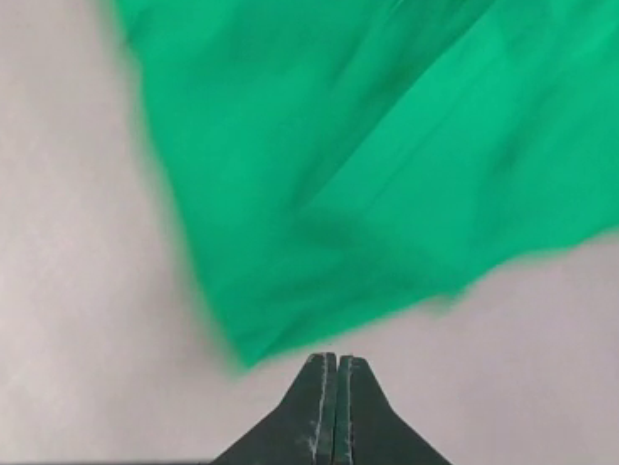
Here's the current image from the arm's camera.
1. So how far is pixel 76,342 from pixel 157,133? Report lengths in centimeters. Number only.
9.7
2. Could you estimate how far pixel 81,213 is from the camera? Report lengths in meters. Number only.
0.291
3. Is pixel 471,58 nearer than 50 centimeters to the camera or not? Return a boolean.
true
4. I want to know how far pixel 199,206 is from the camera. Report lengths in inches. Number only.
11.6
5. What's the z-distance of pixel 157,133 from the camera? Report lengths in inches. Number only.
11.7
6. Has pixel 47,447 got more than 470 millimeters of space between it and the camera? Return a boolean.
false
